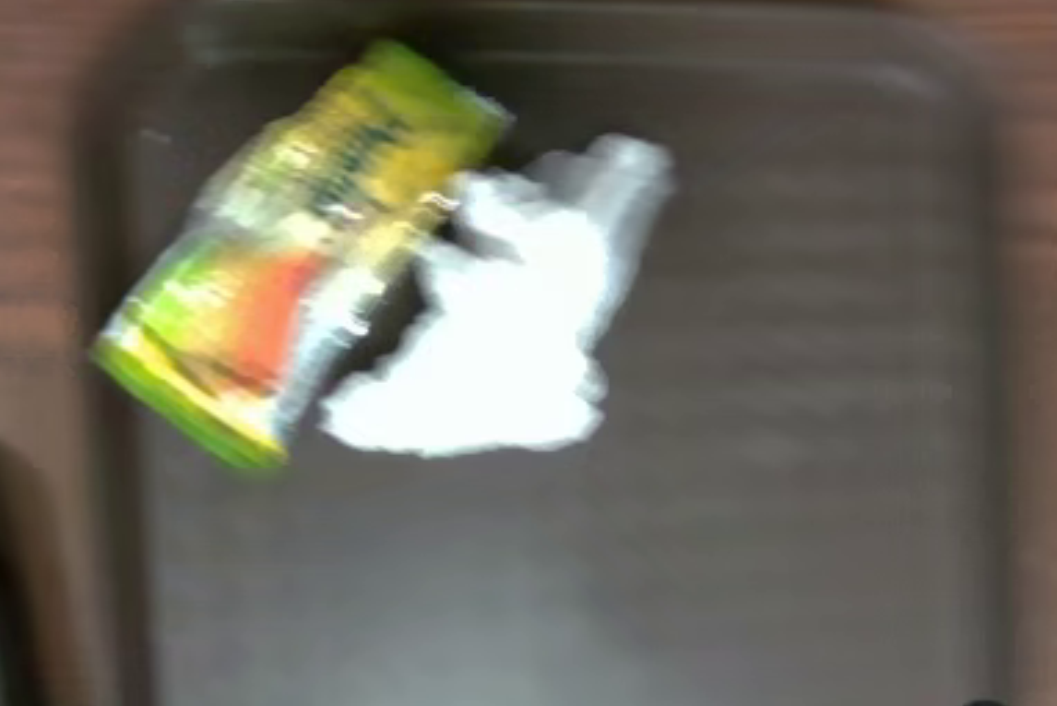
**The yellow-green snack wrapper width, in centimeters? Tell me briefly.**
The width of the yellow-green snack wrapper is 6.1 centimeters.

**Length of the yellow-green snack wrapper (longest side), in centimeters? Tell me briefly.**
The longest measurement of the yellow-green snack wrapper is around 12.6 centimeters.

